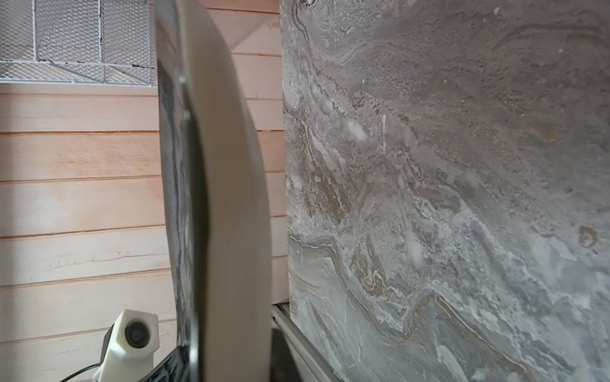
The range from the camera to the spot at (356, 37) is 13 inches.
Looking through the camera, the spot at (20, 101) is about 16 inches away.
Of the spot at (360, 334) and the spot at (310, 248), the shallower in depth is the spot at (360, 334).
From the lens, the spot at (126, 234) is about 19 inches away.
